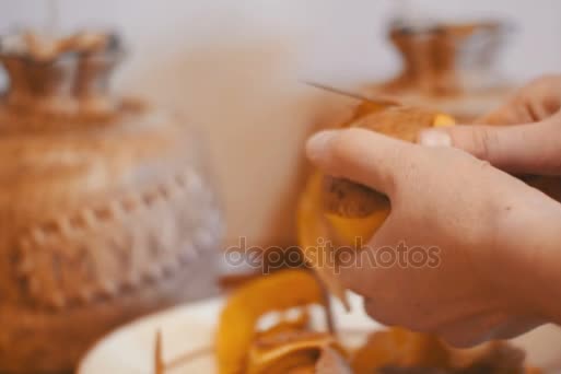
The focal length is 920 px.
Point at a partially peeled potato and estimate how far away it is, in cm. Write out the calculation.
Pixel: (349, 198)
Edge pixels: (310, 264), (404, 106)
Span in pixels = √((404 - 310)² + (264 - 106)²) = 184 px
Actual span ≈ 8.5 cm
Depth = focal length × actual span / span in pixels = 920 × 8.5 / 184 = 42.5 cm
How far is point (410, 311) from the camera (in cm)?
40.2
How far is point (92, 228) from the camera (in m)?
0.550
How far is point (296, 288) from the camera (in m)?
0.540
